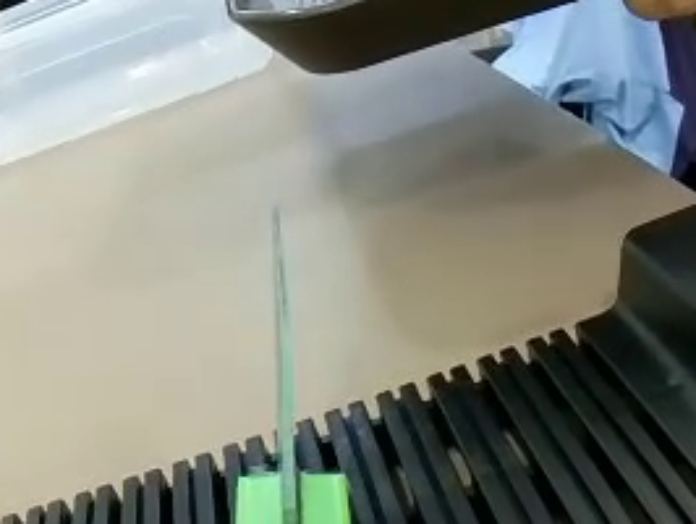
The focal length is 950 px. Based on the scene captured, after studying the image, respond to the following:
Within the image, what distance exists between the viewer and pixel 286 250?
1.413 feet

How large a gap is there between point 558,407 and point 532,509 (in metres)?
0.044

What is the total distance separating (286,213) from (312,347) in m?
0.136

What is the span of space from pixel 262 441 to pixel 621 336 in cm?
11.8

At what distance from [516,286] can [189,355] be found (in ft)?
0.427

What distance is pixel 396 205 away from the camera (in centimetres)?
44.0

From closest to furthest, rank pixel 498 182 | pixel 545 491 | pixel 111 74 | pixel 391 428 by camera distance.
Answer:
pixel 545 491, pixel 391 428, pixel 498 182, pixel 111 74

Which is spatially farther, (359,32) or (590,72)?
(590,72)

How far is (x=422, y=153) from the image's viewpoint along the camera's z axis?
494 mm

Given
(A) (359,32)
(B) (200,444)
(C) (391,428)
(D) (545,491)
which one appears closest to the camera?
(D) (545,491)

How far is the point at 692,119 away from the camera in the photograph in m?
2.027

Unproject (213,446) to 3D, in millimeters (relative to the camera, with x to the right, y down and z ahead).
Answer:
(-44, 61, 307)

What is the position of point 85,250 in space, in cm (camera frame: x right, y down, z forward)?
(-14.5, -0.7, 51.0)

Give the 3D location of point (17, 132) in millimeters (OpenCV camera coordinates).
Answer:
(-267, -106, 727)

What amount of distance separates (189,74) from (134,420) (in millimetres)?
461

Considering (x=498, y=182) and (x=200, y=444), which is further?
(x=498, y=182)

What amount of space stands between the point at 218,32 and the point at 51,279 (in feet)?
1.026

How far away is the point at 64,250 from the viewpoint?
0.521m

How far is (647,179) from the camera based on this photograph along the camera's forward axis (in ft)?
1.285

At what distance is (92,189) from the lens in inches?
24.10

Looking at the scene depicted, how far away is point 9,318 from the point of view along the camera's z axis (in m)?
0.456

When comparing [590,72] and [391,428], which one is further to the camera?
[590,72]

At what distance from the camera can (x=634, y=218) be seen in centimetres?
36.5
